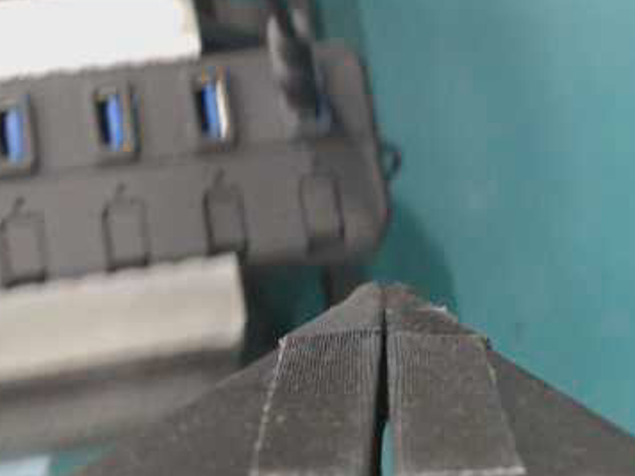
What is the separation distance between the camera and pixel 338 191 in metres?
0.25

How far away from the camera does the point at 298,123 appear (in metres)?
0.25

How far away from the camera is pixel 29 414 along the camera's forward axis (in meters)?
0.24

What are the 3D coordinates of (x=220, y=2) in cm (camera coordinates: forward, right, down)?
(30.4, -2.5, -6.0)

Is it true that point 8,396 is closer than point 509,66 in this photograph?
Yes

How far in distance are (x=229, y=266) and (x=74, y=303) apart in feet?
0.10

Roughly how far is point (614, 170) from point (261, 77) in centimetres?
11.3

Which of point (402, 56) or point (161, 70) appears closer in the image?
point (161, 70)

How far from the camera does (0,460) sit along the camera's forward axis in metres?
0.26

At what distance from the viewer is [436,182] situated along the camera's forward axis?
310 millimetres

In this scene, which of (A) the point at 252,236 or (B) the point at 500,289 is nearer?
(A) the point at 252,236

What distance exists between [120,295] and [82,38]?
0.185 ft

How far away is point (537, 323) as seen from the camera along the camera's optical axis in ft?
0.99

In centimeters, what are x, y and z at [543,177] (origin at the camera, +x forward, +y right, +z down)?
(31.2, 6.1, -1.6)

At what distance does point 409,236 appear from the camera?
1.001 ft

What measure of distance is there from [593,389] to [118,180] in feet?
0.44

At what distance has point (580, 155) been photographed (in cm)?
31.5

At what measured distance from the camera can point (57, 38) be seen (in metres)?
0.25

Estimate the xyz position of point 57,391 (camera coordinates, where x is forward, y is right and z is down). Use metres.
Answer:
(0.238, -0.053, 0.031)

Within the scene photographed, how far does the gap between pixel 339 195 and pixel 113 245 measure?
0.158ft

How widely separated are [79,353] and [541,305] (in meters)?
0.13
